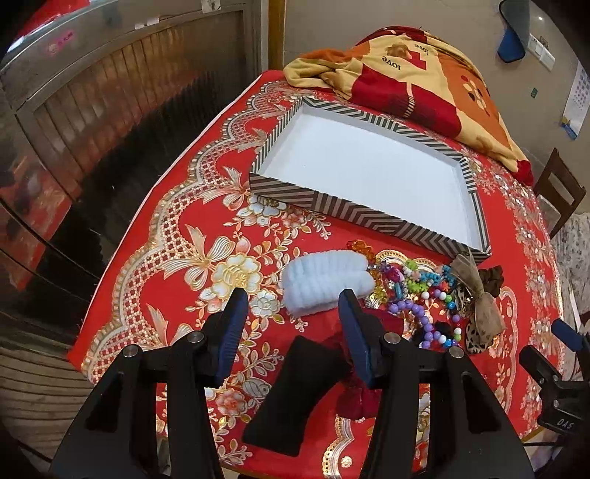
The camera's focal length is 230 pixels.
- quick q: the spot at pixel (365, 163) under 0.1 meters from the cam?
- nope
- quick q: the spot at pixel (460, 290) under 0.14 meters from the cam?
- nope
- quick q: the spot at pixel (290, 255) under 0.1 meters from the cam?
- nope
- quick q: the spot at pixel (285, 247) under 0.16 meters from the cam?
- nope
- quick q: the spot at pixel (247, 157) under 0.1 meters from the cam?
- nope
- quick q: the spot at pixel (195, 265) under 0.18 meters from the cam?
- nope
